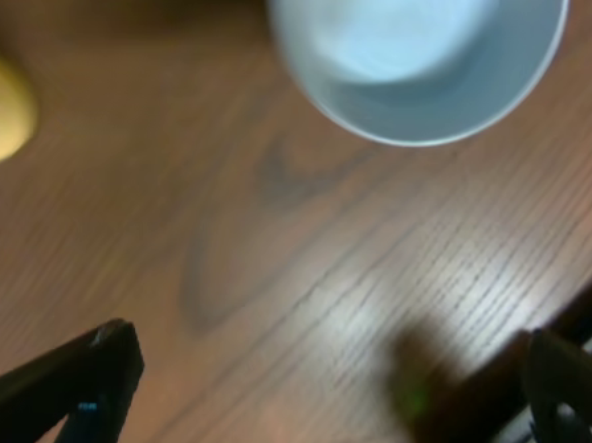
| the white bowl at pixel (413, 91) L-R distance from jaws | 4.6 cm to the right |
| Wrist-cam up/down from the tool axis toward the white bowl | Up |
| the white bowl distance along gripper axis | 16.3 cm |
